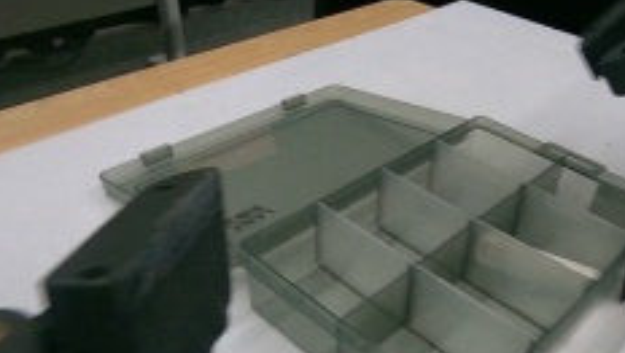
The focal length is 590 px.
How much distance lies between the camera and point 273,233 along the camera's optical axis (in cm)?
28.0

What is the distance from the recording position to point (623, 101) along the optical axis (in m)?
0.509

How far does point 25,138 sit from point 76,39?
5.764 ft

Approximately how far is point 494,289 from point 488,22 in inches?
18.42

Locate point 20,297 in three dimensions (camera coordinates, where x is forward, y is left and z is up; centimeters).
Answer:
(30.1, 14.0, -6.0)

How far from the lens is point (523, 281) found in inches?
10.81

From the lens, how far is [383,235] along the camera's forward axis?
0.335 meters

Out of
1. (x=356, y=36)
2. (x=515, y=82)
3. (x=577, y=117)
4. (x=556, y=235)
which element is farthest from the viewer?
(x=356, y=36)

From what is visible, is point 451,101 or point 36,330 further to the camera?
point 451,101

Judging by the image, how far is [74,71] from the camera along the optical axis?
2005 millimetres

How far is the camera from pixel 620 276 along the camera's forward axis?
280mm

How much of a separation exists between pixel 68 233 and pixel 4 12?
1430 mm

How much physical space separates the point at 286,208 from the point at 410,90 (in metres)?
0.211

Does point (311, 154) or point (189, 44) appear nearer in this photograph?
point (311, 154)

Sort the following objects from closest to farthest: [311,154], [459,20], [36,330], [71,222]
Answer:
[36,330] → [71,222] → [311,154] → [459,20]

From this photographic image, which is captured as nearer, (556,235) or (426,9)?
(556,235)

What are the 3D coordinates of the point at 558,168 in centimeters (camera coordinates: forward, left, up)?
(33.6, -14.8, 0.5)

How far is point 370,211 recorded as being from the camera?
0.330m

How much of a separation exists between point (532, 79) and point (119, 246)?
52.9cm

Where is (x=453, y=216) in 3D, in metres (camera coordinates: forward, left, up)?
(0.295, -0.073, -0.021)

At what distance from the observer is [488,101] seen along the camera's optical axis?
49.7 cm

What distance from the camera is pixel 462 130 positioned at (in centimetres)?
37.0

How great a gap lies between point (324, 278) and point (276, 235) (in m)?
0.041
